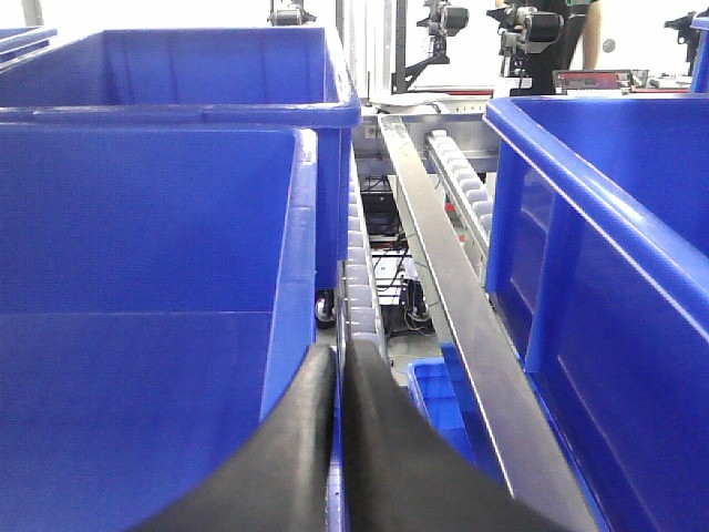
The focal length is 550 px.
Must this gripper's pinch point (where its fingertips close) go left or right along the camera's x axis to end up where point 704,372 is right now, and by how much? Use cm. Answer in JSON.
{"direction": "right", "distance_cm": 14.8}

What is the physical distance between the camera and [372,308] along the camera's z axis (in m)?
0.493

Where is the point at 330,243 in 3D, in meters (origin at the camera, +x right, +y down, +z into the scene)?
(-0.010, 0.001, 0.490)

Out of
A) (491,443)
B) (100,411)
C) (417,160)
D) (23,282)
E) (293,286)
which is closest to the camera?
(293,286)

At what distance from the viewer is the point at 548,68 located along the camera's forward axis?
1.754 meters

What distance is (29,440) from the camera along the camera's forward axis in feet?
1.142

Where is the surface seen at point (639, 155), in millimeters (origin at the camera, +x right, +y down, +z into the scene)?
(245, -71, 452)

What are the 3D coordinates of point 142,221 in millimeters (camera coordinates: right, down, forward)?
(-154, -16, 423)

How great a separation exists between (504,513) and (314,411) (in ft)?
0.111

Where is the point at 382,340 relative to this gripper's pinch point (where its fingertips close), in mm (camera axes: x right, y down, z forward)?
(33, 50, 324)

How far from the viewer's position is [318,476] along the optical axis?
0.069m

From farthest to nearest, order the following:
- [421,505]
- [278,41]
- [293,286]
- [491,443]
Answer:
[278,41]
[491,443]
[293,286]
[421,505]

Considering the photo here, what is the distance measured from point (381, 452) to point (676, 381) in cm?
22.4

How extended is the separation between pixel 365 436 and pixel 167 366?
1.165 ft

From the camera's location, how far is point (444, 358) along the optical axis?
430 mm

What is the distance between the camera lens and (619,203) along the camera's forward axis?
25.8 centimetres

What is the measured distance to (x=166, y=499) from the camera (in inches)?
12.13

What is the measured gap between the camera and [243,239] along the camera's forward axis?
1.420 feet

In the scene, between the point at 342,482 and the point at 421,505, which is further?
the point at 342,482

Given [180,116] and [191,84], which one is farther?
[191,84]

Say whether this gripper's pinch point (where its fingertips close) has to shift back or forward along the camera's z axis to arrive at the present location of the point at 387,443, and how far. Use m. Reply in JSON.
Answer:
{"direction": "back", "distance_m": 0.043}

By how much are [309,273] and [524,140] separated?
0.195 meters

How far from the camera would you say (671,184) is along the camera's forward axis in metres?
0.466

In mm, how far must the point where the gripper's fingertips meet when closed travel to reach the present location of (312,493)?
56

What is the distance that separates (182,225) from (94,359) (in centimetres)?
11.9

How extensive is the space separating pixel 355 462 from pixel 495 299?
0.408 metres

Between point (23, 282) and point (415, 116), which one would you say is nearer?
point (23, 282)
